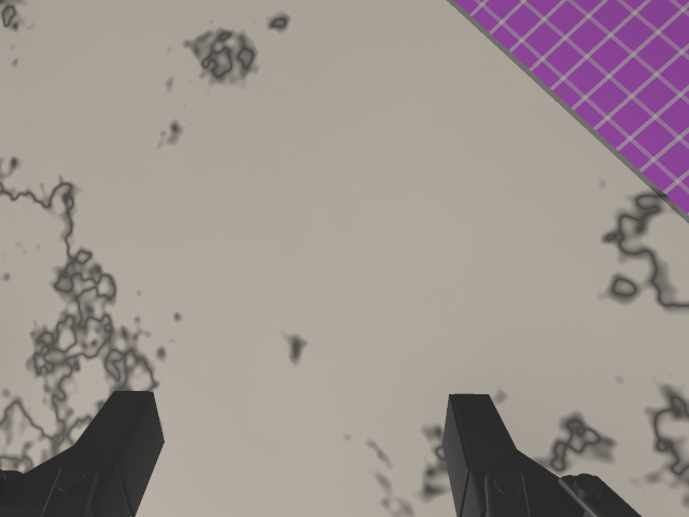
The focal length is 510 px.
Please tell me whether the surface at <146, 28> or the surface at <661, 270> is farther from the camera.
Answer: the surface at <146, 28>
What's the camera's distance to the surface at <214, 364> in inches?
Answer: approximately 6.0 in
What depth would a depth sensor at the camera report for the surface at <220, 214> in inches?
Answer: approximately 6.1 in
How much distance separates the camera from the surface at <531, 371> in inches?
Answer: approximately 5.1 in
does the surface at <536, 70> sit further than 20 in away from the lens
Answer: yes
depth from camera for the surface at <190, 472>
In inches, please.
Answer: approximately 6.0 in
